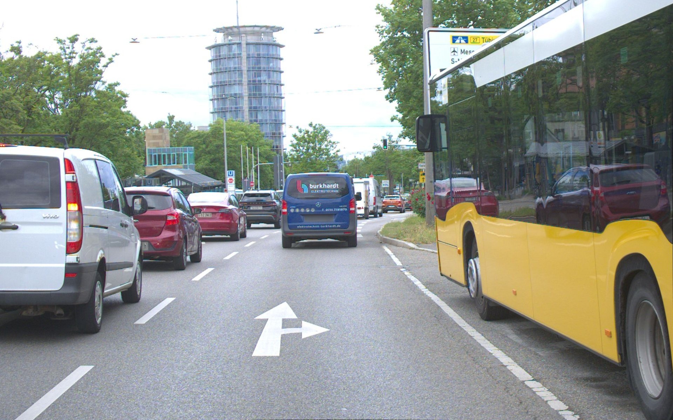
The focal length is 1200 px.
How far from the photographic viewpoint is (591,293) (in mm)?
8510

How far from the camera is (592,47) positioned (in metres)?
8.12

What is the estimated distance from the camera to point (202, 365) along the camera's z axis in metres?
10.3

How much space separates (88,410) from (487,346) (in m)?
4.39

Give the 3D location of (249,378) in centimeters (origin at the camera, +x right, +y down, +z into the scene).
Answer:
(-68, 137, 960)

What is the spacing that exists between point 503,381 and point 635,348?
1.81 meters

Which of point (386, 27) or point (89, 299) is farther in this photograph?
point (386, 27)

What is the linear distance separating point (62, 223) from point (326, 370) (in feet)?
9.74

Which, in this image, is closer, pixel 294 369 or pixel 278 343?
pixel 294 369

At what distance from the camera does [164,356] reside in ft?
35.6

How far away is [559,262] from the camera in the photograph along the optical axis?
9.50 metres

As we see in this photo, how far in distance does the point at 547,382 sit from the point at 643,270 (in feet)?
7.19

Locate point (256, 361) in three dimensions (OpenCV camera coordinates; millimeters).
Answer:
(-692, 1371, 10661)

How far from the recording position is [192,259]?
21.2 meters

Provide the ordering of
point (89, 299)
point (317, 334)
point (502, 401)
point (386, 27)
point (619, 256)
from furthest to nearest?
point (386, 27) > point (317, 334) > point (89, 299) > point (502, 401) > point (619, 256)

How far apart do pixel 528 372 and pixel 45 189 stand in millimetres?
4779

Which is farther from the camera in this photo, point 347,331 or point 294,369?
point 347,331

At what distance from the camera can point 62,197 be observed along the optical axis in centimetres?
1118

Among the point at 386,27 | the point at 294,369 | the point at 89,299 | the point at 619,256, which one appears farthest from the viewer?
the point at 386,27

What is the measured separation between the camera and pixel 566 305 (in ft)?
30.6

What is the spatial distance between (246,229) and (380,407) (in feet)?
87.1

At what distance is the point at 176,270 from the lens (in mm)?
21561

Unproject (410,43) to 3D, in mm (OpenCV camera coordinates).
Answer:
(2345, -4932, 36778)
